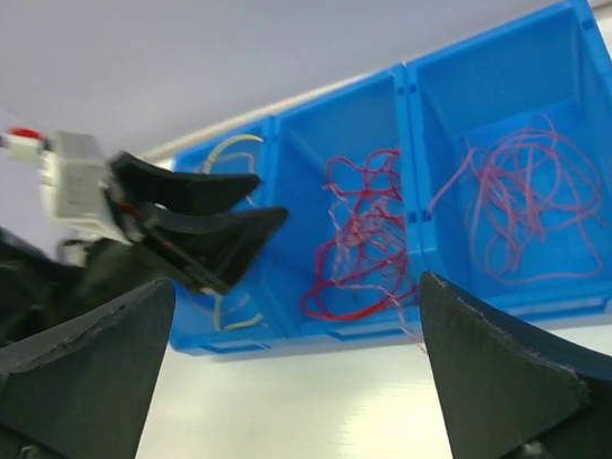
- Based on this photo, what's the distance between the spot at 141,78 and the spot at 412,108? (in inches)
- 18.0 inches
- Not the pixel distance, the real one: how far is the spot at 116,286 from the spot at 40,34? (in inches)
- 18.9 inches
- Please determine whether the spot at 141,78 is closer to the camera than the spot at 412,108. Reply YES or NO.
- NO
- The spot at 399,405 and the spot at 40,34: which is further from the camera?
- The spot at 40,34
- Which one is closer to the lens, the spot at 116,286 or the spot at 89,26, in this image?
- The spot at 116,286
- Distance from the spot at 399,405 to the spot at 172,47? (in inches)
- 21.1 inches
